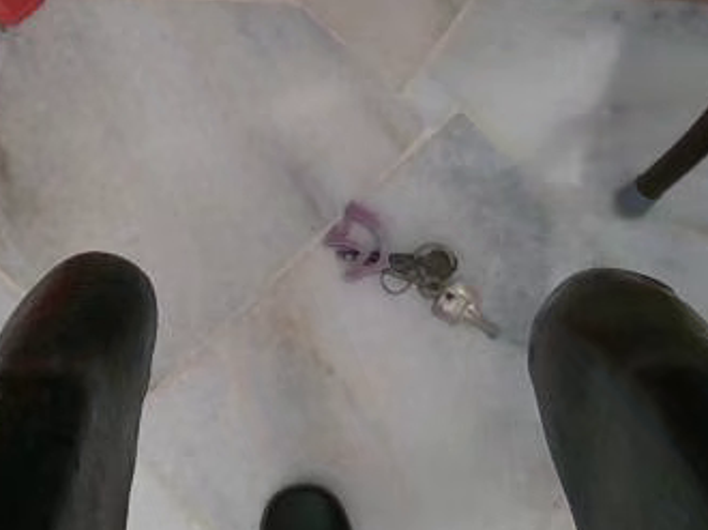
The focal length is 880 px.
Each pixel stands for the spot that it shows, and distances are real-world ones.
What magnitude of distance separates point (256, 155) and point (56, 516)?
629mm

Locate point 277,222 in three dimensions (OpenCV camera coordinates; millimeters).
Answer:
(-60, -33, 674)

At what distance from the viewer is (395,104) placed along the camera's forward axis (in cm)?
69.3

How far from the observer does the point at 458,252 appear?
68.4 cm

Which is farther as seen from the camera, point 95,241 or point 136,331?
point 95,241

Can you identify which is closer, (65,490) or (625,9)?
(65,490)

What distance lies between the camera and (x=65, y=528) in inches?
2.40

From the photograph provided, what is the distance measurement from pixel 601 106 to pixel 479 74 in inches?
3.93

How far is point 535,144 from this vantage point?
0.70 m

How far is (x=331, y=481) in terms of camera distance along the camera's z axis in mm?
656

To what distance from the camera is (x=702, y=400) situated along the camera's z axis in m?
0.07

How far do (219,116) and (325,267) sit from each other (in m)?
0.14

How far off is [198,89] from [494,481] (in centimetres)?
37.9

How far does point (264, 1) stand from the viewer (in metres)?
0.69

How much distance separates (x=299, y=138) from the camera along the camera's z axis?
0.68m

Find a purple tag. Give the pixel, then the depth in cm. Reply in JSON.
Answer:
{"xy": [357, 230], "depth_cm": 67.8}

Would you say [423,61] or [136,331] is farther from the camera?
[423,61]

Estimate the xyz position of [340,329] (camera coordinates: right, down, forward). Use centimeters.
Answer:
(-1.2, 4.9, 66.8)
